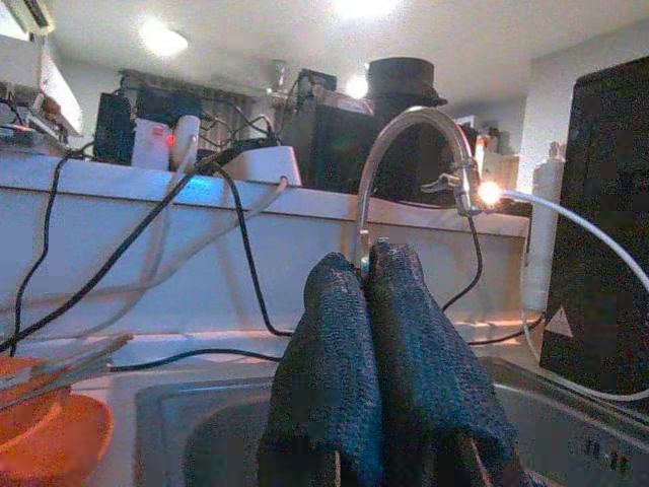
> Need depth of the white back ledge seen at (153, 178) from the camera. I need it in centimeters. Just the number.
43.1
> What's the camera's distance to the curved chrome faucet seen at (414, 114)? I need it in centimeters. Just the number.
44.1
> What is the depth value of the point at (375, 147)? I need it in centimeters. Just the number.
49.8
> I want to know how far the point at (206, 400) is from the camera. I need it in centimeters. Just the number.
41.6
> Which one is more distant from the lens: the point at (566, 299) or the point at (199, 149)?
point at (566, 299)
> Which of the point at (233, 312) and the point at (503, 344) is at the front, depth-wise?
point at (233, 312)
> How far off is the point at (598, 213) from whoever took this picture? I need it in centimeters. Just the number.
53.0
